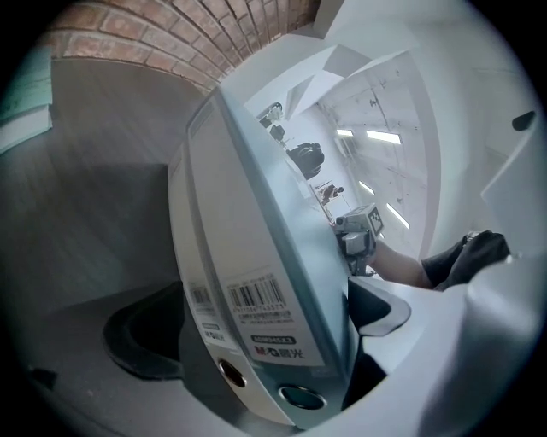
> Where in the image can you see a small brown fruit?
This photo doesn't show any small brown fruit.
> In this image, which is closer: the barcode label at pixel [261, 305] or the point at [350, 183]? Reply in plain English.
Closer: the barcode label at pixel [261, 305]
